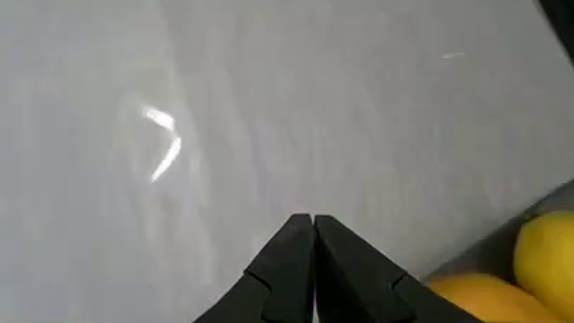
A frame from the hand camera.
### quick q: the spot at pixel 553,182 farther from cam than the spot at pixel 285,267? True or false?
true

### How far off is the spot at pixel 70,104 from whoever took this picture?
23.6cm

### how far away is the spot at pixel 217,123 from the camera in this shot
24.6cm

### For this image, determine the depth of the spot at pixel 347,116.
26.2cm

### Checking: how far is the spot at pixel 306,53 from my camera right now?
27.1cm

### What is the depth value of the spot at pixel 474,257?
24.7cm

